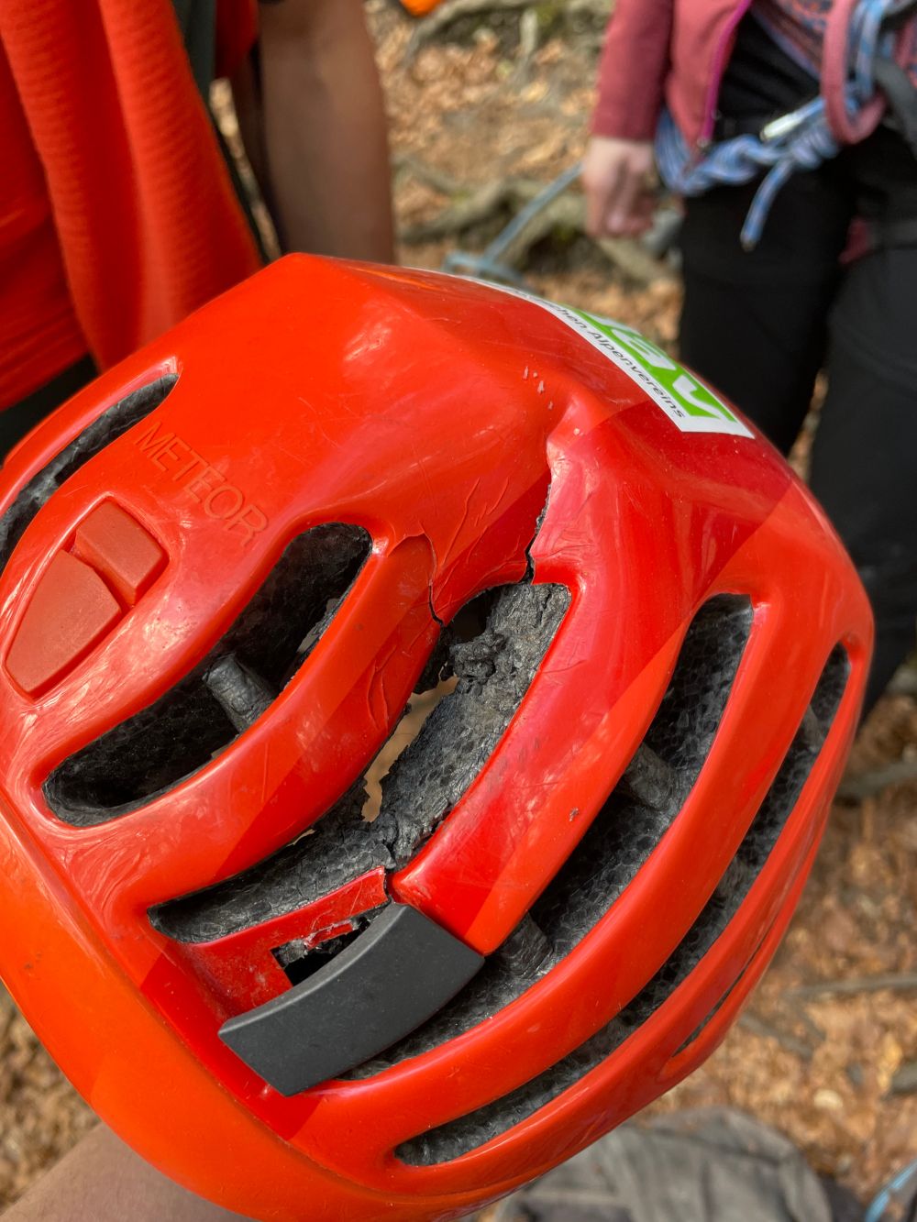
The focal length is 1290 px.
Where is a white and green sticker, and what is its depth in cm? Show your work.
Position in the image: (648, 369)
Edges: (494, 286), (751, 435)
Size in the image = sqrt((751 - 494)^2 + (435 - 286)^2) = 297 px
Actual size ≈ 8.3 cm
Distance = focal length * actual size / size in the image = 1290 * 8.3 / 297 = 36.1 cm
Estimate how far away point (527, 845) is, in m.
0.314
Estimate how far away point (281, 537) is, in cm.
31.3
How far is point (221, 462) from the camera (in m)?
0.316
